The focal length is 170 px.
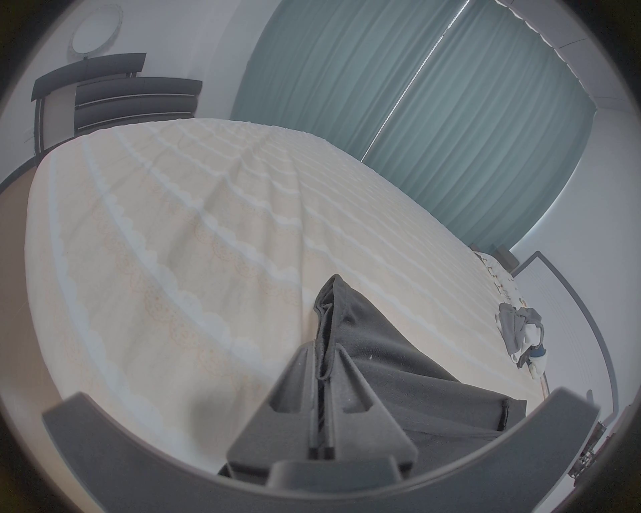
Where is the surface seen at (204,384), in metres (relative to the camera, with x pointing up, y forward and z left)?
(-0.080, 0.080, 0.071)

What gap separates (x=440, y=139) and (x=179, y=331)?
176.7 cm

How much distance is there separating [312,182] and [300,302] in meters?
0.300

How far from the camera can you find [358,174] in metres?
0.711

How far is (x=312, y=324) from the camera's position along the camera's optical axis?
146 millimetres

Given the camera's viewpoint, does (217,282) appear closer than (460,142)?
Yes

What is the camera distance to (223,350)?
101 millimetres

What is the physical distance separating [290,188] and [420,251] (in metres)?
0.348

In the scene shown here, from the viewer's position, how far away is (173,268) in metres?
0.117

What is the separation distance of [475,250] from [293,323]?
189.6 cm

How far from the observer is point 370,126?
1.229m

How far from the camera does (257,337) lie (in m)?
0.118

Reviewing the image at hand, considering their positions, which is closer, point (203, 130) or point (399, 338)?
point (399, 338)

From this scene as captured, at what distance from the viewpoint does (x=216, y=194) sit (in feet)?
0.652

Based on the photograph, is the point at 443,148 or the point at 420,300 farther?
the point at 443,148

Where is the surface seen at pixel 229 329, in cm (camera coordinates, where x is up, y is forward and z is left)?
(-5.3, 11.3, 6.5)

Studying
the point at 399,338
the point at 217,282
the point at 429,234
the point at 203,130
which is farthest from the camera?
the point at 429,234

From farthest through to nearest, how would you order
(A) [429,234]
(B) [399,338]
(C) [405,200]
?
(C) [405,200]
(A) [429,234]
(B) [399,338]

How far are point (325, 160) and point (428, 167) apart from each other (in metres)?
1.162

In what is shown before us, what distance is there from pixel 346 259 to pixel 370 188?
0.484 meters

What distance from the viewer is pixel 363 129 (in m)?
1.262

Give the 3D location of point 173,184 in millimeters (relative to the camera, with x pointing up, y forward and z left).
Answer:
(92, 172, 186)

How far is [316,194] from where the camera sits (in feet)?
1.095
